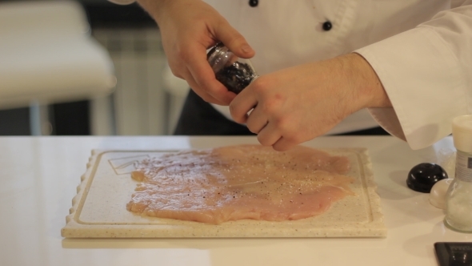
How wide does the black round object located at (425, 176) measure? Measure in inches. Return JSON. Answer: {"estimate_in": 1.9}
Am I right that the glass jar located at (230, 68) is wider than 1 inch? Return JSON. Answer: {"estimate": true}
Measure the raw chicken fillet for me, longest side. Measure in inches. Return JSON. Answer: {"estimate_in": 10.7}
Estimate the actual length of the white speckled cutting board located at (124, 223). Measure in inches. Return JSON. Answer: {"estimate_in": 14.3}
